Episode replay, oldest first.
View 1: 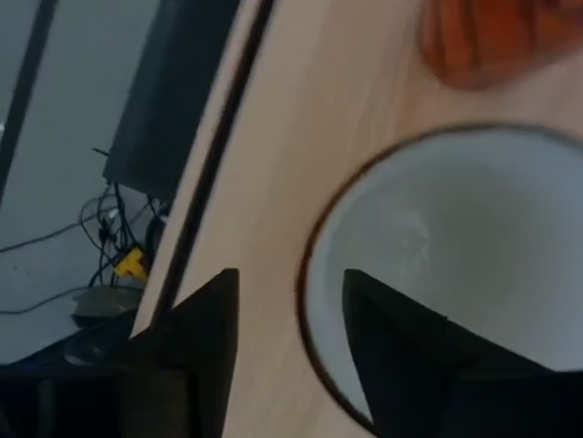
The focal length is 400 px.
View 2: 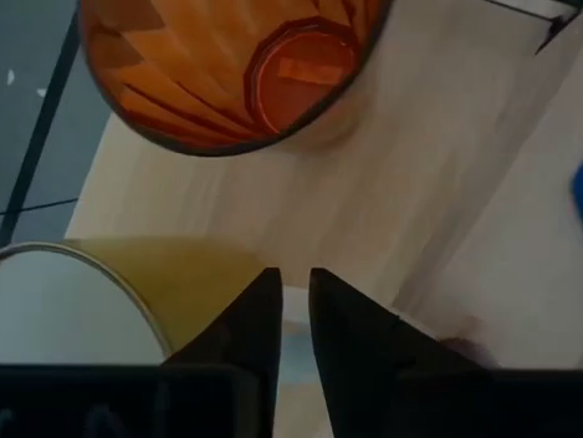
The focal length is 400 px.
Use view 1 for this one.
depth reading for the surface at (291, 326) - 23.1 centimetres
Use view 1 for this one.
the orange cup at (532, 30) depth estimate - 12.6 centimetres
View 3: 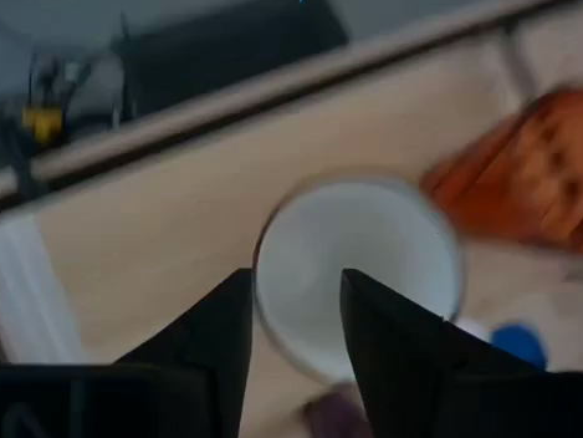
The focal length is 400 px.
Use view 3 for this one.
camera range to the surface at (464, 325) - 46.5 centimetres
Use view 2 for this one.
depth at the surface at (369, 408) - 6.7 centimetres
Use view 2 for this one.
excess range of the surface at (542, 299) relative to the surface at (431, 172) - 12.2 centimetres
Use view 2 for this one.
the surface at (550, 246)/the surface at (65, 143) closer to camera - The surface at (550, 246)
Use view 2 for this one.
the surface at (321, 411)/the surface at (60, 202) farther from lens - The surface at (60, 202)
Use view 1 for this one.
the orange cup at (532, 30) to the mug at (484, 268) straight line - 12.0 centimetres
